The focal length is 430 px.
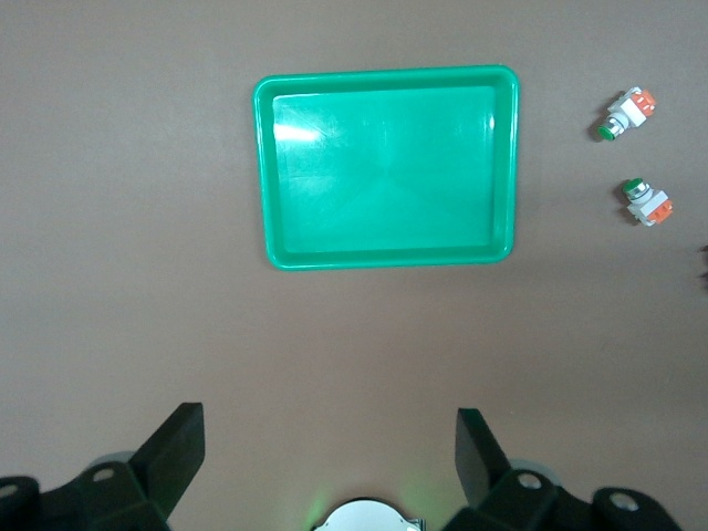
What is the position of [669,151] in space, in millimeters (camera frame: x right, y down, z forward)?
(423, -162, 576)

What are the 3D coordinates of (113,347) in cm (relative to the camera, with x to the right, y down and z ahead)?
(-37.1, 11.8, 64.7)

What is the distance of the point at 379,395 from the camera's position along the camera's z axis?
2.182ft

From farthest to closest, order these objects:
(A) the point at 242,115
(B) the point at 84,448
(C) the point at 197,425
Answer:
(B) the point at 84,448, (A) the point at 242,115, (C) the point at 197,425

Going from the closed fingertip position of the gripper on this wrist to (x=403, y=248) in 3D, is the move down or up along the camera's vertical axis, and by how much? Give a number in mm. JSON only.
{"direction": "up", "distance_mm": 93}

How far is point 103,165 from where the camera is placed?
1.908 feet

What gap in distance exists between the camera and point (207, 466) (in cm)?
69.8

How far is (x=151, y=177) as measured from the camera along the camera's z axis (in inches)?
23.07

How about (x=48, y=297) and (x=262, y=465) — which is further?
(x=262, y=465)

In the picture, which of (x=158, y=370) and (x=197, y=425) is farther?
(x=158, y=370)

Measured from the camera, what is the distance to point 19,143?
0.575 metres

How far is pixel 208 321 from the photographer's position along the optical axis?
63.6 cm

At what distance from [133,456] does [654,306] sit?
71.6cm

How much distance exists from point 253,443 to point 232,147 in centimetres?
45.7

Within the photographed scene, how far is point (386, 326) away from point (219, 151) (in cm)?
34.1

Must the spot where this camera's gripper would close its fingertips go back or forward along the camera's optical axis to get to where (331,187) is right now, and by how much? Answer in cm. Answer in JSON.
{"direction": "forward", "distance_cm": 42.4}

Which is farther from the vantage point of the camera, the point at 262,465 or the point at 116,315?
the point at 262,465

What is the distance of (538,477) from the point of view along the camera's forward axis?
4.32 inches

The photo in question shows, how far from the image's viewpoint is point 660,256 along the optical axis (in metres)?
0.611

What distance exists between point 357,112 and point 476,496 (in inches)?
20.44

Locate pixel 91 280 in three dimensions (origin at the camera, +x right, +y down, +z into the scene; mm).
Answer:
(-389, 15, 621)

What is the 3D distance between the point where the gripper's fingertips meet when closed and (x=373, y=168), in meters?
0.464

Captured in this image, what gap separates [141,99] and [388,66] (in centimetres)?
32.8

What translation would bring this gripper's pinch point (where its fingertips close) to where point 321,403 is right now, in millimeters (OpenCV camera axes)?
(-46, 145, 505)

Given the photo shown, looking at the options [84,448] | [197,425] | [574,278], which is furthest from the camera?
[84,448]

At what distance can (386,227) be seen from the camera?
601mm

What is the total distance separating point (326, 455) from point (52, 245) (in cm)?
51.9
